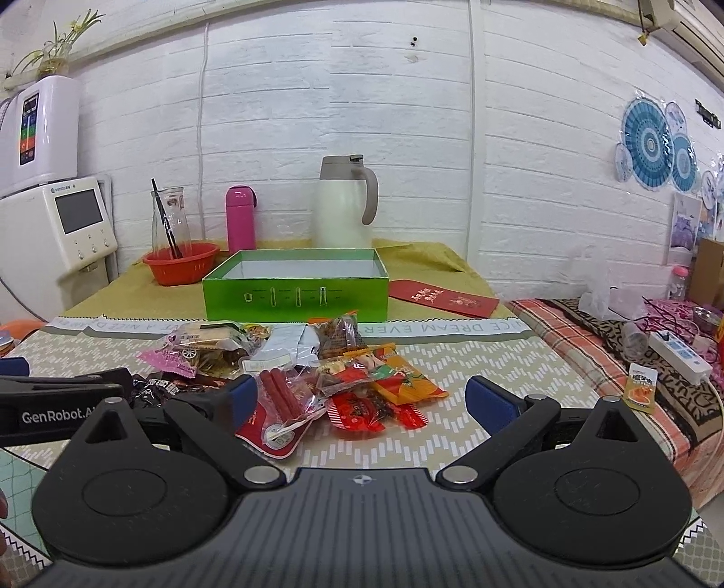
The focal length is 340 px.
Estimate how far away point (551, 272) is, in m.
0.849
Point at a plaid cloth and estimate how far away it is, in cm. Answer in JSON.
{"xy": [582, 350], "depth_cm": 54.6}
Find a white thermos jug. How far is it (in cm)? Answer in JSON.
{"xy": [345, 201], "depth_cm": 64.9}
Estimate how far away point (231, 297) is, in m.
0.463
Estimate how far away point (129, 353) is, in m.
0.369
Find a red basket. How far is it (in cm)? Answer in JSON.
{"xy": [187, 270], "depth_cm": 62.4}
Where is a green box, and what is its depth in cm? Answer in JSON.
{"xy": [257, 284], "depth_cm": 45.9}
